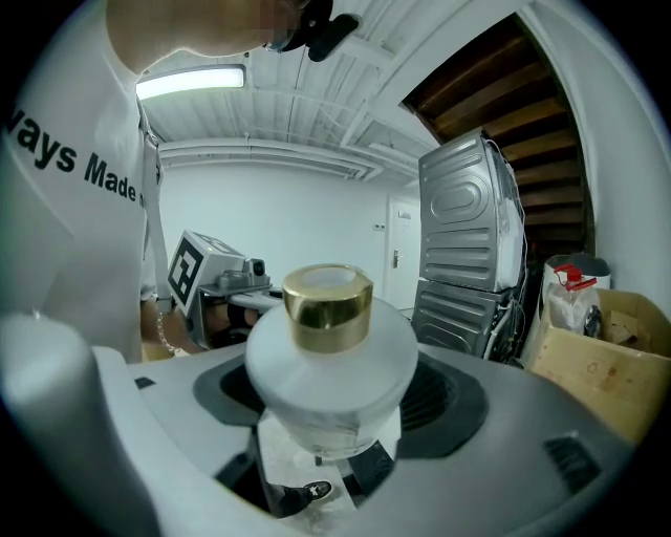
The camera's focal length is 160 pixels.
**Question:** How far into the scene is the point at (361,186), counting from the camera? Give it in metres.
**Answer:** 3.22

**Question:** How far into the scene is the point at (301,196), counting from the camera? Give it in metres.
**Answer:** 2.82

**Question:** How far into the scene is the point at (268,126), counting from the camera? Give it in metres.
**Answer:** 2.06

